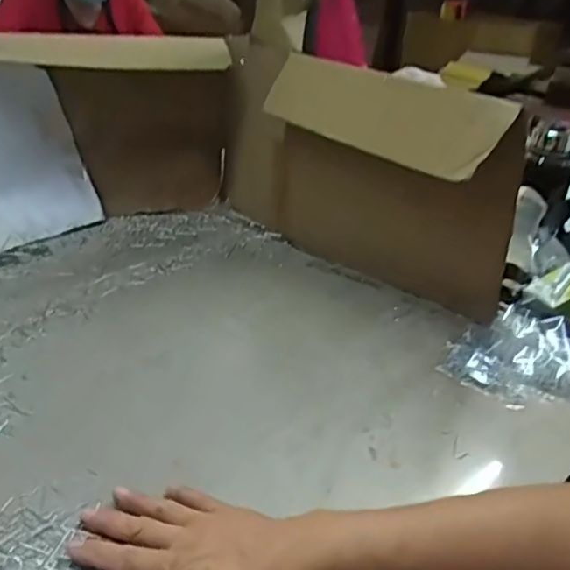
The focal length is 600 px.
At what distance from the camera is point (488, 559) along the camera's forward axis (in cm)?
34.4

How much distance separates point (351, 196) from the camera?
75.8 centimetres

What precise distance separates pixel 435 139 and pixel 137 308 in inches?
15.66

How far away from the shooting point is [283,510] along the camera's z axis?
46.4cm

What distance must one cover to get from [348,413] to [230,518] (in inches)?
6.93

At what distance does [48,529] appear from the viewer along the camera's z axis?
429mm

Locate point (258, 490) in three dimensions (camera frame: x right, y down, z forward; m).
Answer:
(-0.021, 0.164, 0.477)

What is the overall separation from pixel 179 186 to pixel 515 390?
0.73 metres

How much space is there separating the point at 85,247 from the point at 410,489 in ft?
1.94

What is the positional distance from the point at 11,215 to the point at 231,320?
0.41 meters

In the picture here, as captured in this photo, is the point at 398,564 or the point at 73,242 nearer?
the point at 398,564

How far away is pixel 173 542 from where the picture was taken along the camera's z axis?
15.58 inches

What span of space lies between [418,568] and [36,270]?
2.072 feet

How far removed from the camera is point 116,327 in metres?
0.68

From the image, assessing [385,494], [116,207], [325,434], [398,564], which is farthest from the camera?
[116,207]

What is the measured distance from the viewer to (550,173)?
1.01 meters

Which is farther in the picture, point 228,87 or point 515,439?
point 228,87

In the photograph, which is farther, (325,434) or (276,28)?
(276,28)

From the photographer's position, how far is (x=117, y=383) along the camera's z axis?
0.57m

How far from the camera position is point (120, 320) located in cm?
69.7

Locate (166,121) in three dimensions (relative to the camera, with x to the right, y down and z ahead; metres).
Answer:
(-0.196, -0.272, 1.006)

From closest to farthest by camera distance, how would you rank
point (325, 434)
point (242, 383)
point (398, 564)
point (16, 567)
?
point (398, 564)
point (16, 567)
point (325, 434)
point (242, 383)

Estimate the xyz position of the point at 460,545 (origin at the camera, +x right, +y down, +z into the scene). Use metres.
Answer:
(0.103, 0.153, 0.348)
